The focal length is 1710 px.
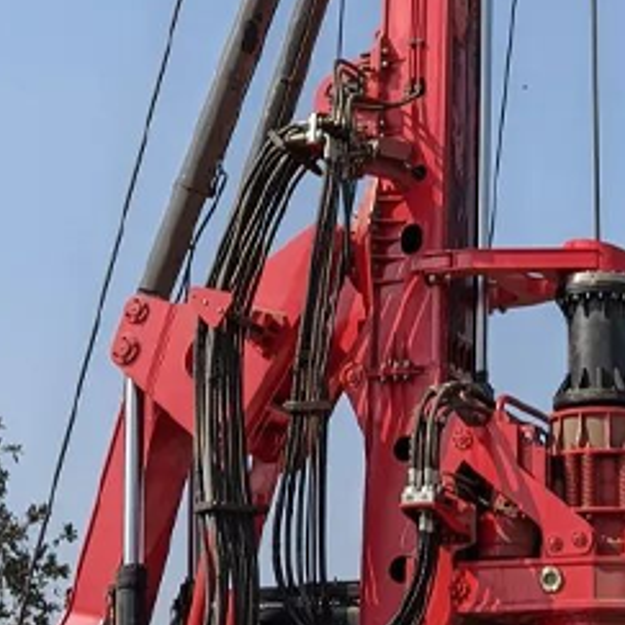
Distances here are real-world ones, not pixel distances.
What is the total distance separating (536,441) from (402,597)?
47.5 inches

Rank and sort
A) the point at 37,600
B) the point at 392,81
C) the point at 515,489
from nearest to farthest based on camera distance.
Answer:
1. the point at 515,489
2. the point at 392,81
3. the point at 37,600

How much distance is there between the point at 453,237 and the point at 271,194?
1195 millimetres

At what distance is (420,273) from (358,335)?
1.95ft

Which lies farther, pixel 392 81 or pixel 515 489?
pixel 392 81

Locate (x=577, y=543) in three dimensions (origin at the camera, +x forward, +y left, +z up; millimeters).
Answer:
(9152, -1431, -1251)

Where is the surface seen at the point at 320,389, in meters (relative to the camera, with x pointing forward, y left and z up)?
(10.37, -0.05, -0.47)

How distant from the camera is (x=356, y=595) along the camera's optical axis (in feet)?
34.5

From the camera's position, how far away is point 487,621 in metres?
9.50

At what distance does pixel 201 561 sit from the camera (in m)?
10.4

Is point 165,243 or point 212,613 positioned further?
point 165,243

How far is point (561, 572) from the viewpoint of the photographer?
359 inches

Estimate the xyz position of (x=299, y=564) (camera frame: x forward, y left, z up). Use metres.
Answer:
(10.24, 0.08, -1.52)

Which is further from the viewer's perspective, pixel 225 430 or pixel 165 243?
pixel 165 243

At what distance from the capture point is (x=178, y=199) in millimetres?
12175

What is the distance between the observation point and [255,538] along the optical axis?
992 centimetres

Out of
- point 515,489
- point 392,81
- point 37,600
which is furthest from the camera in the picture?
point 37,600

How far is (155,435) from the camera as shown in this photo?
1137 cm

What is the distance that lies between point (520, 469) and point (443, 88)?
279cm

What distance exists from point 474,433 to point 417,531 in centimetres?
65

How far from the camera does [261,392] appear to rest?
35.8 ft

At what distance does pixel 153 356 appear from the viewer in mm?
11227

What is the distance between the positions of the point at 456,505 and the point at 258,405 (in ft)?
6.24
